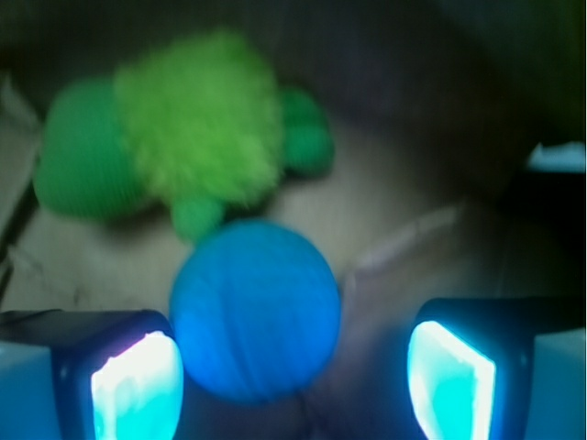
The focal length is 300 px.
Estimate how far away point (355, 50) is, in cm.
8.3
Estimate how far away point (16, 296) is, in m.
0.09
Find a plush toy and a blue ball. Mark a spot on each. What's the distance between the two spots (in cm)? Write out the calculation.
Plush toy: at (193, 127), depth ≈ 6.3 cm
Blue ball: at (255, 304), depth ≈ 5.8 cm
Offset across the image ≈ 3.8 cm
Depth offset = 6.3 - 5.8 = 0.5 cm
Total distance = √(offset across the image² + depth offset²) = √(3.8² + 0.5²) = 3.8 cm
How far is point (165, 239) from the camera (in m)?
0.10
